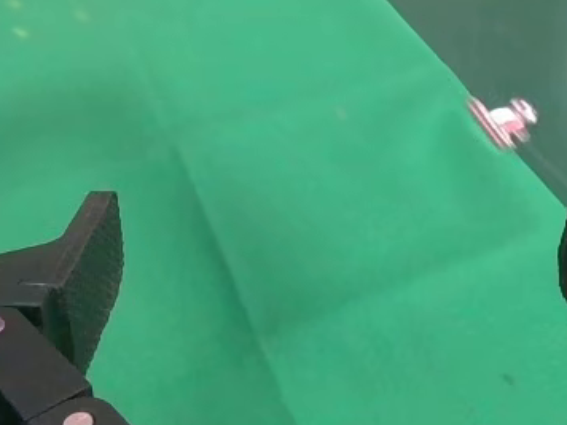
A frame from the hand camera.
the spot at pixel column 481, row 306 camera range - 0.635 meters
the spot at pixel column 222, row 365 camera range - 0.625 meters
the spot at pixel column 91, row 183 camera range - 0.757 meters
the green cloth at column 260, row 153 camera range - 0.764 meters
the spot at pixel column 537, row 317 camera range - 0.626 meters
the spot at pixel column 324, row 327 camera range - 0.638 meters
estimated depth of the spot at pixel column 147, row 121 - 0.805 meters
